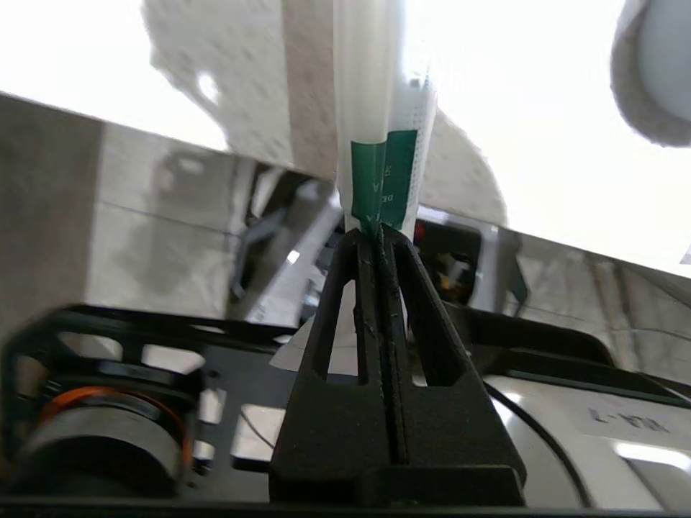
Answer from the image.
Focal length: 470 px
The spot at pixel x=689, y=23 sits 14.6 cm from the camera.
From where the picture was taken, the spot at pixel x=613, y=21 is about 16.6 cm away.
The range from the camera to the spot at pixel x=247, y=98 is 16.3 cm.
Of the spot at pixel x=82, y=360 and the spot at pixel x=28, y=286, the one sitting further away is the spot at pixel x=28, y=286.
